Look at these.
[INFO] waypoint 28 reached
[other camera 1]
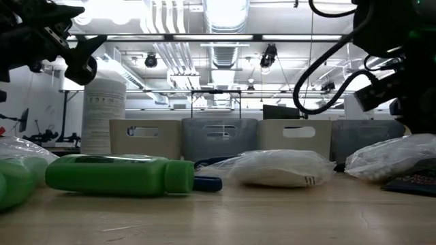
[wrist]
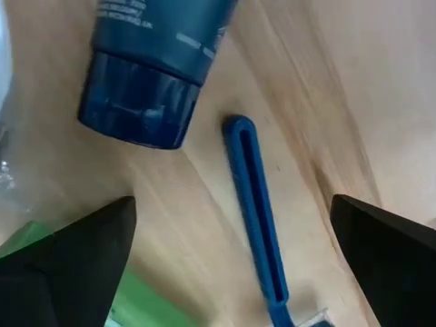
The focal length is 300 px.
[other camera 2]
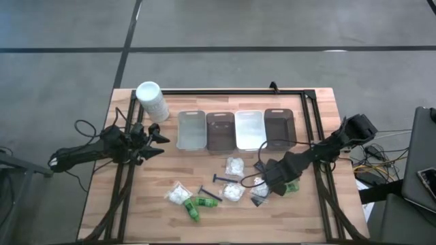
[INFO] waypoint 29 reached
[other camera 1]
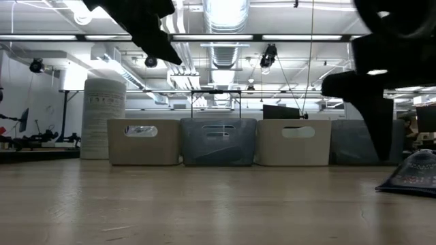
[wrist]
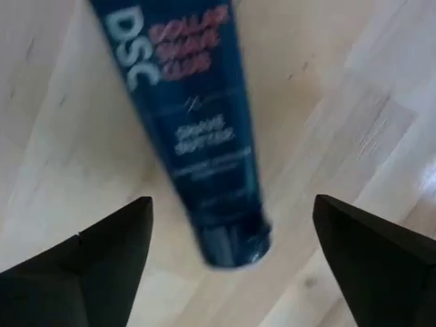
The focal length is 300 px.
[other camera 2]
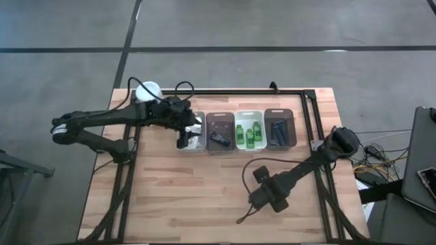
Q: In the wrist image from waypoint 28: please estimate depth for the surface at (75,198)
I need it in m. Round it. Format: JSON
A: {"estimate_m": 0.10}
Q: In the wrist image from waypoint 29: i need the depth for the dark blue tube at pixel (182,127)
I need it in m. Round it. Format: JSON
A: {"estimate_m": 0.09}
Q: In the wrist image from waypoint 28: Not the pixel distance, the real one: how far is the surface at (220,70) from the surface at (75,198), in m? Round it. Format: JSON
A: {"estimate_m": 0.07}
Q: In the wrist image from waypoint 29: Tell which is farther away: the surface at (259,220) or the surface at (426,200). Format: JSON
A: {"estimate": "surface at (426,200)"}
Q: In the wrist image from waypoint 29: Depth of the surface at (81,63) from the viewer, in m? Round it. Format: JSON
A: {"estimate_m": 0.10}
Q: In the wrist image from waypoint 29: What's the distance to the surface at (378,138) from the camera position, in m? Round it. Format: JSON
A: {"estimate_m": 0.13}
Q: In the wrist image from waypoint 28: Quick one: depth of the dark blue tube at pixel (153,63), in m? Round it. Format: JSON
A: {"estimate_m": 0.07}
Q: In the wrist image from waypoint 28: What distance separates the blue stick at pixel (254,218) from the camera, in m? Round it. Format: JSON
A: {"estimate_m": 0.12}
